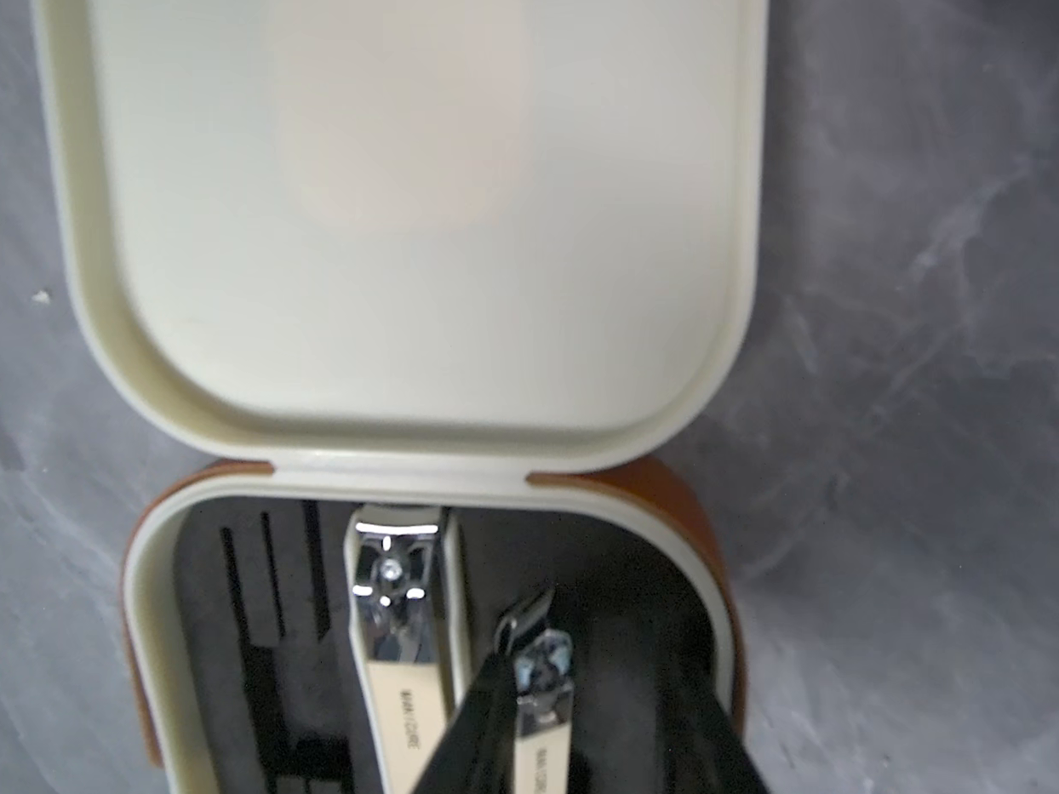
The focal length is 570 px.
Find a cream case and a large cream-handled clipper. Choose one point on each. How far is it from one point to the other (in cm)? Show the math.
Cream case: pixel (402, 85), depth ≈ 8.9 cm
Large cream-handled clipper: pixel (407, 624), depth ≈ 9.7 cm
Offset in the image plane ≈ 8.1 cm
Depth offset = 9.7 − 8.9 = 0.8 cm
Total distance = √(offset in the image plane² + depth offset²) = √(8.1² + 0.8²) = 8.1 cm
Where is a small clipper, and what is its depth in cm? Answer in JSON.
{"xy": [538, 649], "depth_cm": 9.7}
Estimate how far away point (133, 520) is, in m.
0.12
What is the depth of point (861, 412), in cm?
9.9
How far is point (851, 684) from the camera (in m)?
0.11
